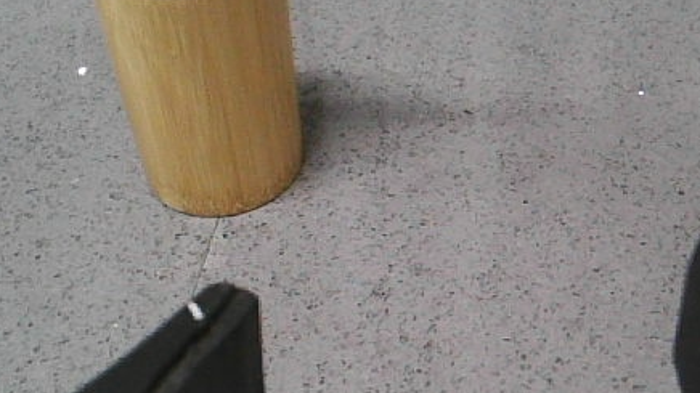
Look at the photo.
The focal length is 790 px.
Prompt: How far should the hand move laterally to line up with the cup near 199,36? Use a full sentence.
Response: The lateral shift required before the jaws line up with the cup near 199,36 is 107 millimeters to the left.

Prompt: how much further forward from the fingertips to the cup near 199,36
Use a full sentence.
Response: Moving straight along its axis, the tool tip reaches the level of the cup near 199,36 after 217 millimeters.

